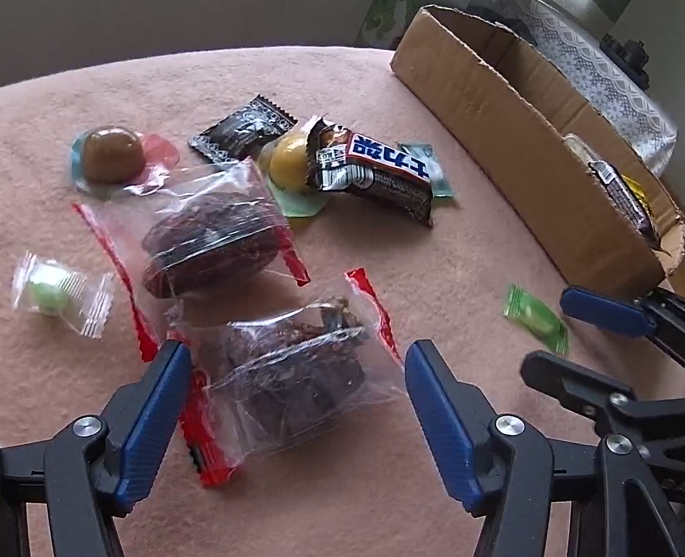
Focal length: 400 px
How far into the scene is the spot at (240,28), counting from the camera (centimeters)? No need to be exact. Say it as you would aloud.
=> sixty-five centimetres
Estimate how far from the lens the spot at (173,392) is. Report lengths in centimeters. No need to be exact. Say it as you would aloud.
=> ten centimetres
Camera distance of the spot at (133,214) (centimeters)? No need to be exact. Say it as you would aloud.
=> eleven centimetres
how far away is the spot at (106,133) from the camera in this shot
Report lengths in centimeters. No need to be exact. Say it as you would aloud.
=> fourteen centimetres
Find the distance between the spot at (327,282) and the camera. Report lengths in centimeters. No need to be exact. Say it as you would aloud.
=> seventeen centimetres
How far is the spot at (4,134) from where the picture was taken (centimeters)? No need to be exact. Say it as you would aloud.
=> thirteen centimetres
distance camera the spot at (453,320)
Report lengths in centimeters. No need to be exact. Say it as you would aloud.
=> eighteen centimetres
